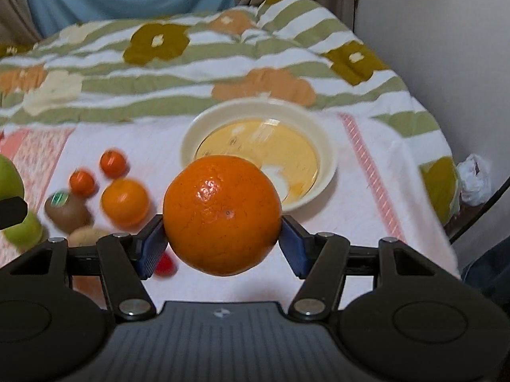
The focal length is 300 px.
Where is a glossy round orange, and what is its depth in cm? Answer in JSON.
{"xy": [221, 206], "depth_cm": 11.8}
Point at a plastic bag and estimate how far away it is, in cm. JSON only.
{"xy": [470, 191], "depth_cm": 61.9}
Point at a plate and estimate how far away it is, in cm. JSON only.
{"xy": [286, 114], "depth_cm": 42.5}
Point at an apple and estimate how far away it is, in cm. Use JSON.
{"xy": [24, 235], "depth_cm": 29.0}
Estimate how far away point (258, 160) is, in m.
0.386
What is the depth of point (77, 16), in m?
1.419
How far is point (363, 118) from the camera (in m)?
0.433
